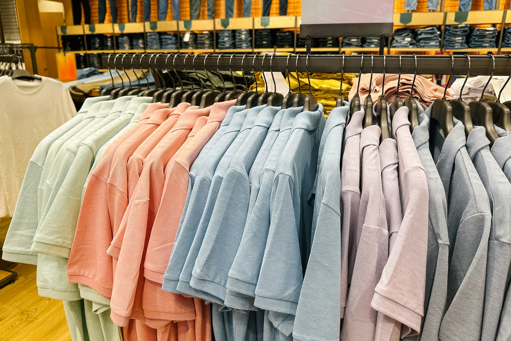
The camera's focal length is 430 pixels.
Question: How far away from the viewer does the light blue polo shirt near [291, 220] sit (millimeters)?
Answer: 877 mm.

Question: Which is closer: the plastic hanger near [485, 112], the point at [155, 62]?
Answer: The plastic hanger near [485, 112].

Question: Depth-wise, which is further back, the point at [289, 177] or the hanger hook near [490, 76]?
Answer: The hanger hook near [490, 76].

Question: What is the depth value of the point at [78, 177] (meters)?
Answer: 1.103 m.

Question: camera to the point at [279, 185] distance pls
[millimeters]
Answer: 884 mm.

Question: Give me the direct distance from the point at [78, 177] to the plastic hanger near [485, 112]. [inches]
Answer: 38.9 in.

